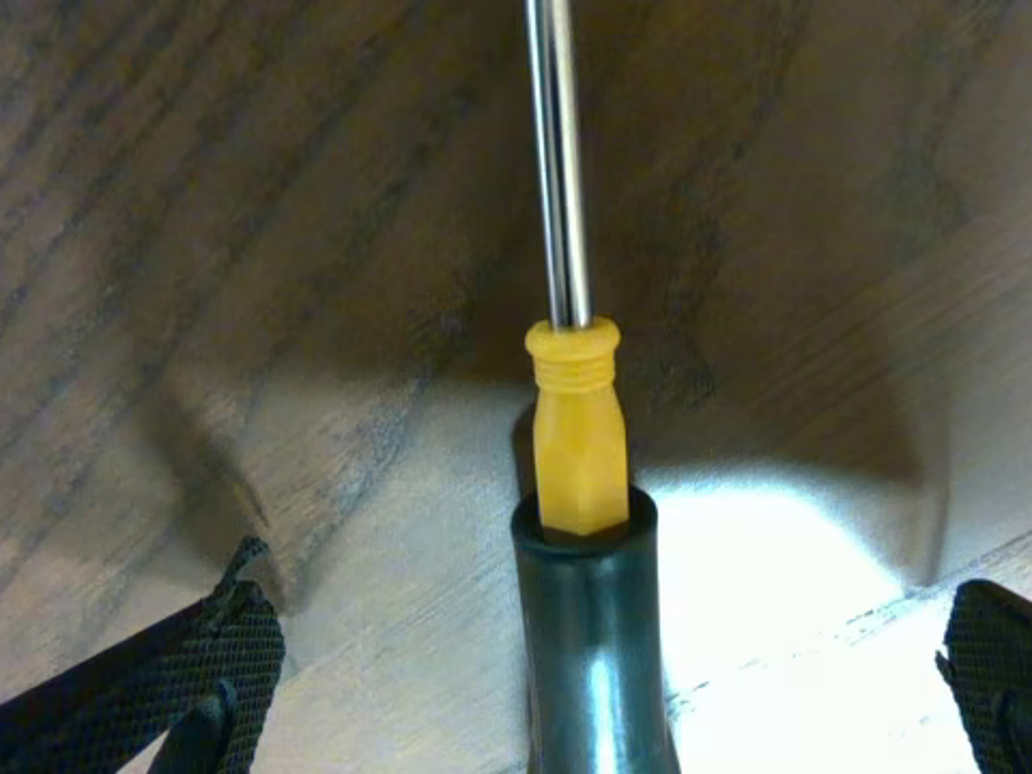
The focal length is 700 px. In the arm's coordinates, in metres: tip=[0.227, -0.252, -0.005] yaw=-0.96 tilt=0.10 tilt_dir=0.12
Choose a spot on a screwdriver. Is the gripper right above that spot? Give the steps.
Screwdriver: pixel (585, 523)
Spot straight below the gripper: (604, 640)
Error right in the picture ~ -0.003 m
Error up in the picture ~ 0.023 m
Picture right, in the arm's axes = (cos(yaw), sin(yaw)) = (cos(-0.96), sin(-0.96)) = (0.574, -0.819)
Picture up, in the arm's axes = (-sin(yaw), cos(yaw)) = (0.819, 0.574)
Move = error right * picture right + error up * picture up = -0.003 * (0.574, -0.819) + 0.023 * (0.819, 0.574) = (0.017, 0.016) m
Goal = tip + move = (0.227, -0.252) + (0.017, 0.016) = (0.244, -0.236) m
Length of the move = sqrt(0.017**2 + 0.016**2) = 0.023 m
Lined up (within 0.02 m)? 0.023 >= 0.02, so no
